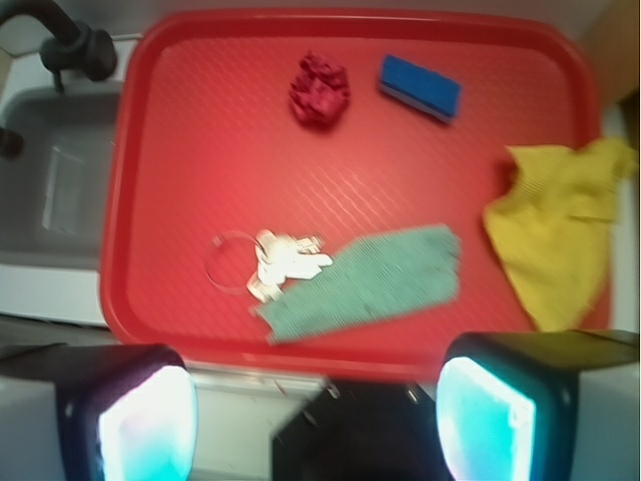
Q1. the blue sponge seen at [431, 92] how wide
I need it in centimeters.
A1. Probably around 3.5 centimeters.

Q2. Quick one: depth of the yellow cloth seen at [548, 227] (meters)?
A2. It's roughly 0.270 meters from the lens.

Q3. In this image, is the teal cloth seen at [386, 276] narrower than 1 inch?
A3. No

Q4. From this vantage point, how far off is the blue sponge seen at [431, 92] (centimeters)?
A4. Roughly 28.6 centimeters.

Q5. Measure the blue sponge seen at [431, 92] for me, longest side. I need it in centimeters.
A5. Approximately 7.4 centimeters.

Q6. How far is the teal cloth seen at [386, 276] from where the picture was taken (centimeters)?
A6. Close to 28.4 centimeters.

